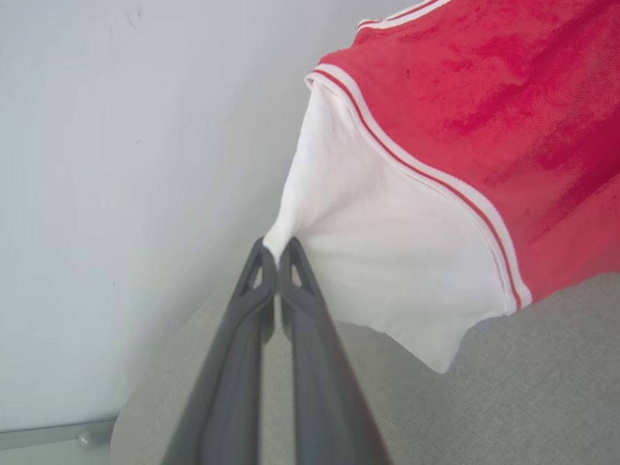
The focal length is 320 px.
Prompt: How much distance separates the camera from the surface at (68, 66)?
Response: Its depth is about 0.299 metres.

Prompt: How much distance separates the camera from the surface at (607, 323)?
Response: Its depth is about 0.255 metres.

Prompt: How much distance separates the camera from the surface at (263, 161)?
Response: Its depth is about 0.515 metres.

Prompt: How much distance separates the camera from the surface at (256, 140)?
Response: Its depth is about 0.482 metres.

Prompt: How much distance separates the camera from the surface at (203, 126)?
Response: Its depth is about 0.423 metres.

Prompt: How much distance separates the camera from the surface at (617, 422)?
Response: Its depth is about 0.232 metres.

